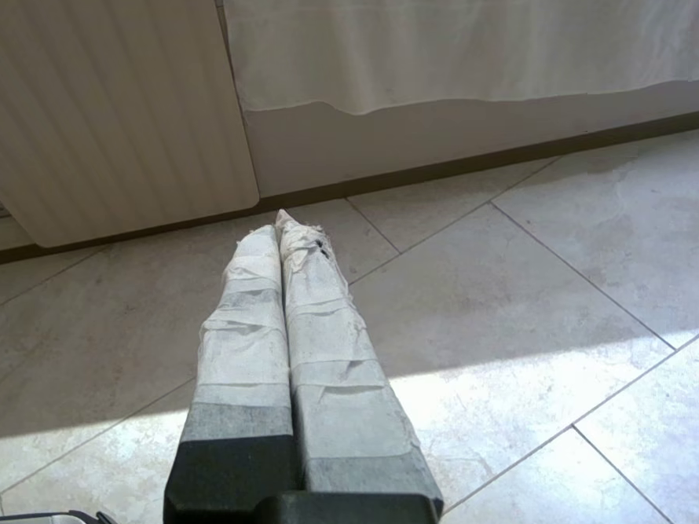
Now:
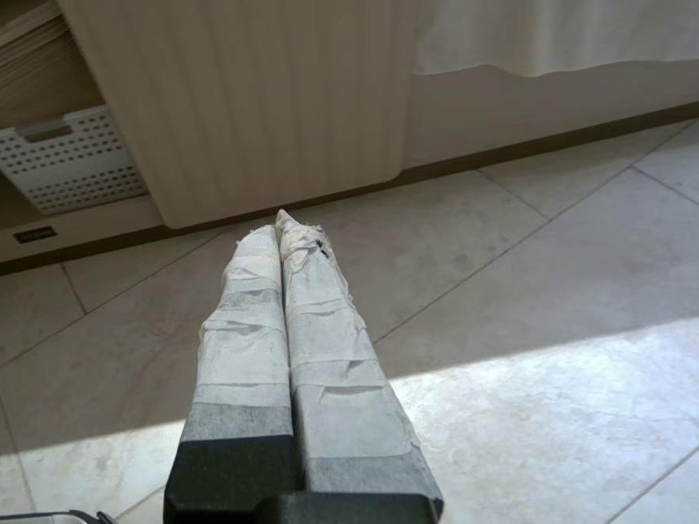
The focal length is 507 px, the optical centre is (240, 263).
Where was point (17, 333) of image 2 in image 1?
out of view
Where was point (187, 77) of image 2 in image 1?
[14, 111]
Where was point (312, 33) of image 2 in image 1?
[126, 73]
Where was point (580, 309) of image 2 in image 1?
[406, 345]
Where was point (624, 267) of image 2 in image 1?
[457, 304]
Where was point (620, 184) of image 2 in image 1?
[474, 219]
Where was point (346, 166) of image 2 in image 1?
[202, 194]
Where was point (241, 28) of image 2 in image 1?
[53, 68]
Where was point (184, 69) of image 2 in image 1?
[9, 104]
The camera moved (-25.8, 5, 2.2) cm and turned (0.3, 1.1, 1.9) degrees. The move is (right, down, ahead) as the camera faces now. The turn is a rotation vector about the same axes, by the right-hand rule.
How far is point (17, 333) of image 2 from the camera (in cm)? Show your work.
Match in image 1: out of view, so can't triangulate
Depth by eye ≈ 89.2 cm
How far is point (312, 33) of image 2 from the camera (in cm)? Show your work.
Match in image 1: (126, 73)
Lens distortion: small
Corrected for the turn = (126, 73) rotated by (-0.3, -1.1, -1.9) degrees = (110, 79)
Shift in x = 110 − 312 = -202 px
Pixels from centre = 110 − 240 = -130 px
Depth = (focal length × move right − pixels from centre × move ahead) / shift = (507 × (-25.8) − (-130) × 2.2) / (-202) = (-13080.6 − (-286)) / (-202) = -12794.6 / (-202) = 63.3 cm
